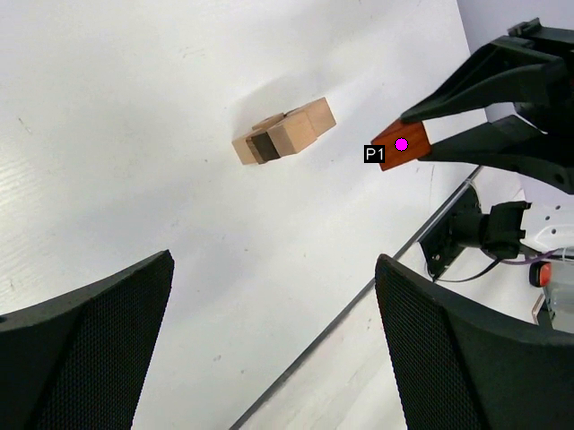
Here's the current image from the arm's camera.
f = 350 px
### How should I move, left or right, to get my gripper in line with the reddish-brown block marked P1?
Right

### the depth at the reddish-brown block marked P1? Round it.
28 cm

